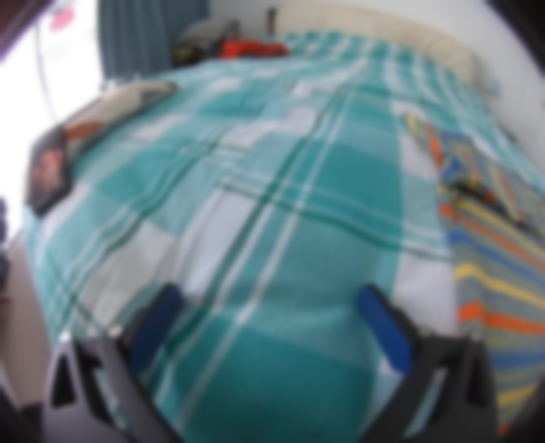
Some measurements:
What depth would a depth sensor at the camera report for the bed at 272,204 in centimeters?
Approximately 13.1cm

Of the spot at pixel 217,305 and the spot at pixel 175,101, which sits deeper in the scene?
The spot at pixel 175,101

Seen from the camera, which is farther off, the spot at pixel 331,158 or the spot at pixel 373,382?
The spot at pixel 331,158

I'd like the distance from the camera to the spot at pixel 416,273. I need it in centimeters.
Approximately 9.7cm

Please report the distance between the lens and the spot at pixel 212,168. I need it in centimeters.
Approximately 15.8cm

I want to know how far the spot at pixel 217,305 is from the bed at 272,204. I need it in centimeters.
Approximately 6.9cm

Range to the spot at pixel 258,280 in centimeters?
Approximately 9.9cm

